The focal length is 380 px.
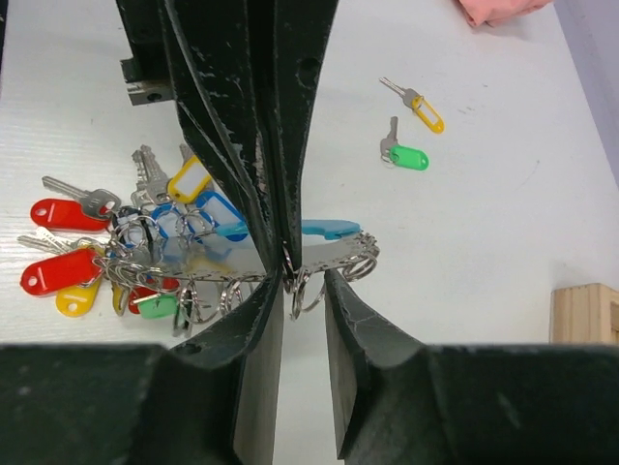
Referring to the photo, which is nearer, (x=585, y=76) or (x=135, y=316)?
(x=135, y=316)

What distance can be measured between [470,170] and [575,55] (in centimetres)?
34.4

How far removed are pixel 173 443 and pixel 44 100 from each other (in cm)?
32.2

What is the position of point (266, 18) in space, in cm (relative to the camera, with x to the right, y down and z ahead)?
(-1.2, -5.8, 10.2)

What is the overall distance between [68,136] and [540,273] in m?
0.47

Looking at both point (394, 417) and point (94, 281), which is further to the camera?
point (94, 281)

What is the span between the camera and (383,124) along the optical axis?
39.1 cm

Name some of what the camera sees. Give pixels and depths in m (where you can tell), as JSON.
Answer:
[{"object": "light-blue tag", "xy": [328, 230]}, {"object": "numbered curved metal plate", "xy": [334, 254], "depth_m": 0.177}]

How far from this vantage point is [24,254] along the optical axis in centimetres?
24.7

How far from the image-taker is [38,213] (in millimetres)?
254

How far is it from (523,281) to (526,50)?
1.128 feet

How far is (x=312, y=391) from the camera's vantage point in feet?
0.95

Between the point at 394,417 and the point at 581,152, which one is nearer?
the point at 394,417

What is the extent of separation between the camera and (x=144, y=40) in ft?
0.39

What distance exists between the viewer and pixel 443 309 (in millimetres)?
353

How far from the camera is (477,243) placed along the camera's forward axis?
39.2 cm

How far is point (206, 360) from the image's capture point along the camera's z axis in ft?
0.21

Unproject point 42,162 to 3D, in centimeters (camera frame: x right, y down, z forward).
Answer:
(-19.0, -5.1, 26.6)
